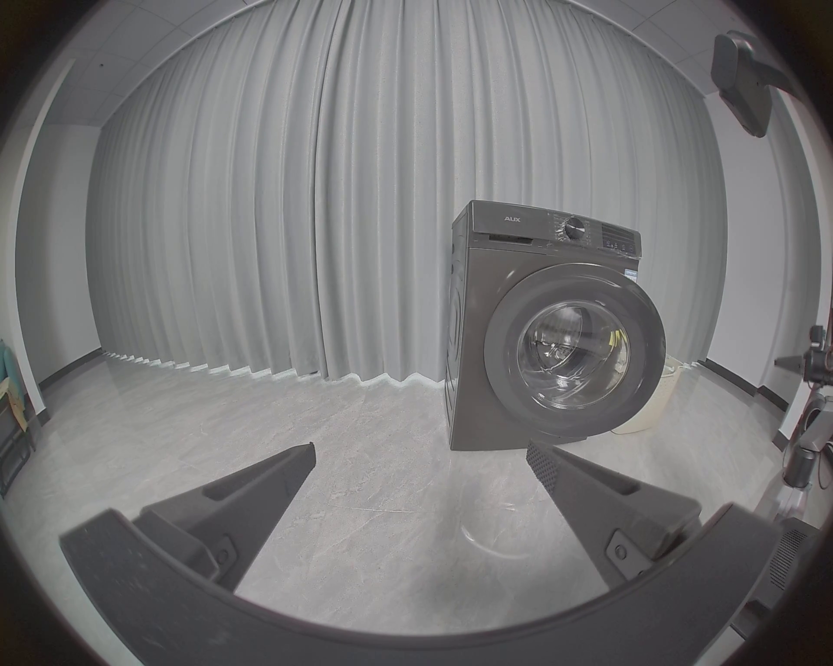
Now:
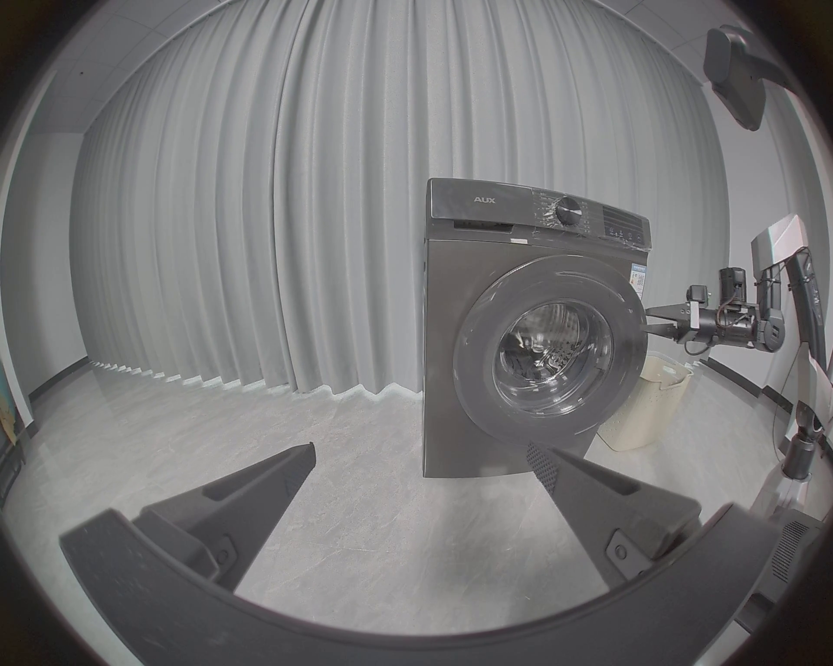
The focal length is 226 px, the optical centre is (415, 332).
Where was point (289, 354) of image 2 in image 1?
[322, 345]
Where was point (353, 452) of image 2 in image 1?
[385, 431]
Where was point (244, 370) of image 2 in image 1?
[274, 360]
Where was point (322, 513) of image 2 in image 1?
[362, 482]
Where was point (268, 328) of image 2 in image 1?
[302, 320]
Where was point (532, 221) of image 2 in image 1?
[547, 236]
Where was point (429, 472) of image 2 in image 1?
[456, 446]
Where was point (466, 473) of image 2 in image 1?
[488, 446]
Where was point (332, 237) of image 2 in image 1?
[366, 240]
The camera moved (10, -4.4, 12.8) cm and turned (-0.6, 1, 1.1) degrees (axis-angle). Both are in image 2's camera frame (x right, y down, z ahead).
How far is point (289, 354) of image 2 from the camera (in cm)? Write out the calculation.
Same point in image 1: (322, 345)
Lens distortion: too large to triangulate
Depth ≈ 103.1 cm
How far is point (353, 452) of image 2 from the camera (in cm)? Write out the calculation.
Same point in image 1: (385, 431)
Lens distortion: too large to triangulate
Depth ≈ 78.0 cm
